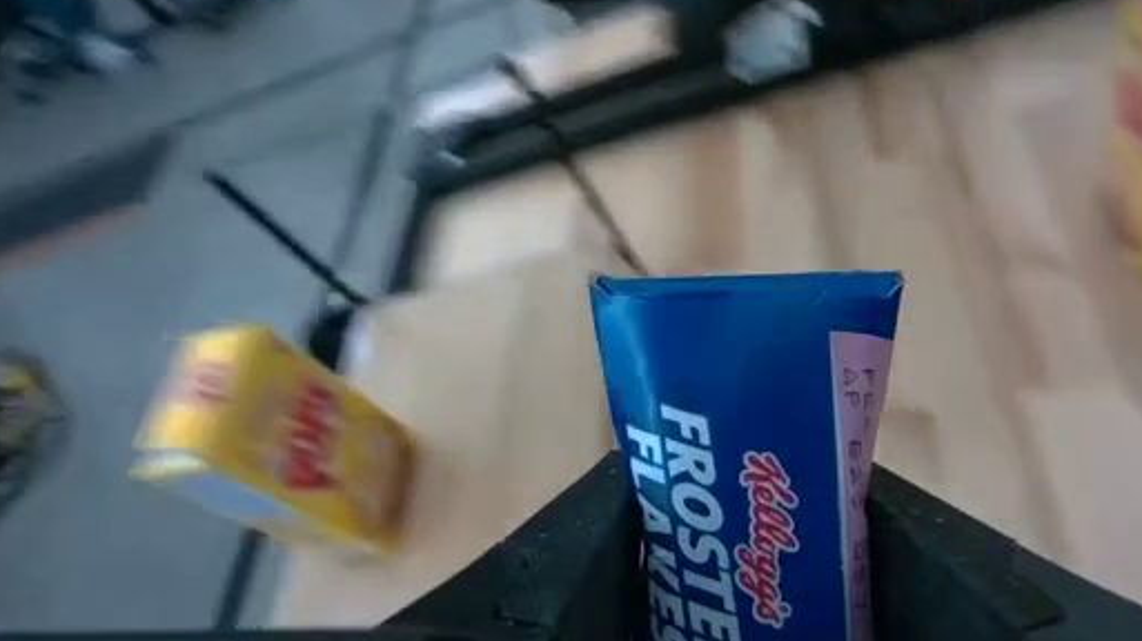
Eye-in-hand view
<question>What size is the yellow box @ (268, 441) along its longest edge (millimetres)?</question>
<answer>about 126 mm</answer>
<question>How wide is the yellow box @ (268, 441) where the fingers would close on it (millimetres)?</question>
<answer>about 78 mm</answer>
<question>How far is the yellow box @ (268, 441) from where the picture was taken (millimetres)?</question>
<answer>about 319 mm</answer>
